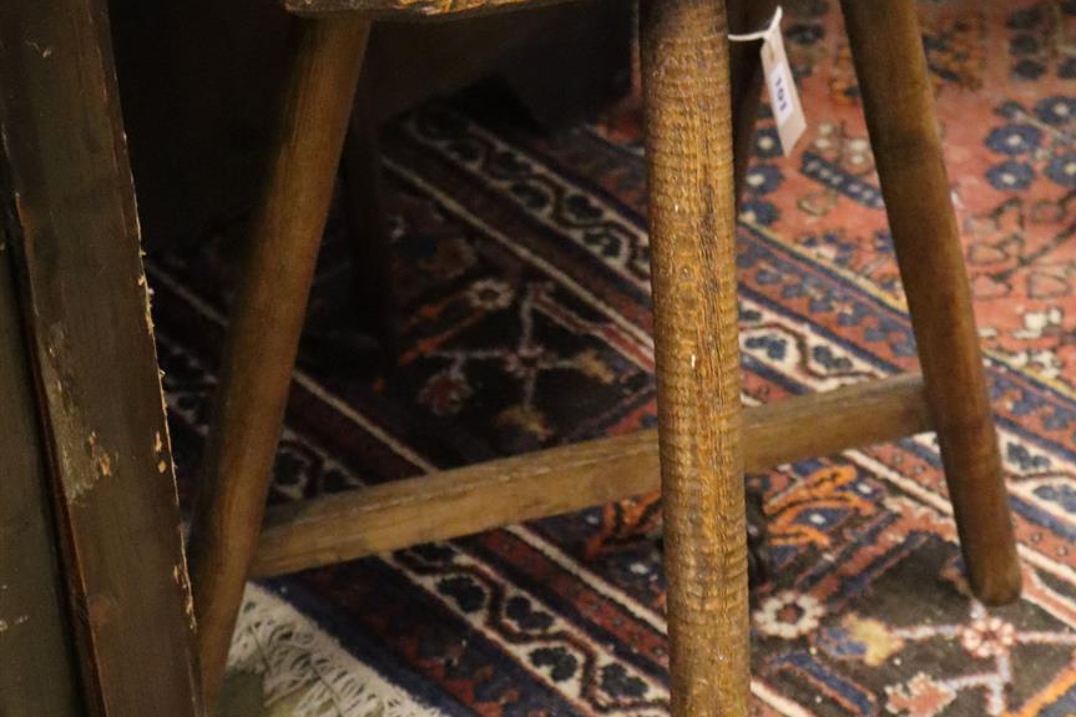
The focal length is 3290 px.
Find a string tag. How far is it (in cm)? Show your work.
Position in the image: (779, 82)
Edge pixels: (772, 13), (792, 150)
Size in pixels = √((792 - 772)² + (150 - 13)²) = 138 px
Actual size ≈ 6.2 cm
Distance from the camera = focal length · actual size / size in pixels = 3290 · 6.2 / 138 = 147.8 cm
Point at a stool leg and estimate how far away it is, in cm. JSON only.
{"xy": [702, 565], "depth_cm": 128.1}
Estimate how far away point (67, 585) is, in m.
1.269
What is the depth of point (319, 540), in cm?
148.7
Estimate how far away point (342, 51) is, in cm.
132.6
